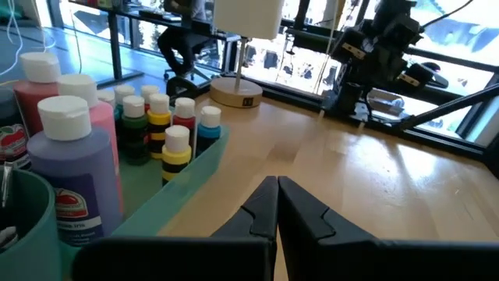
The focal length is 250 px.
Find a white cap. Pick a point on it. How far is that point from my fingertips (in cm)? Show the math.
Where the fingertips would meet: at (275, 187), depth ≈ 11.0 cm
White cap: at (63, 109), depth ≈ 16.1 cm
Forward = object depth - fingertip depth = 16.1 - 11.0 = 5.1 cm
Right of the fingertips ≈ -13.1 cm
Down from the fingertips ≈ -4.1 cm
Total distance = √(forward² + right² + down²) = √(5.1² + (-13.1)² + (-4.1)²) = 14.6 cm
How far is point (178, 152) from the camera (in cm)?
29.0
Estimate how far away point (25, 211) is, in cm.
16.9
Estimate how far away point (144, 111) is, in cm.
36.6
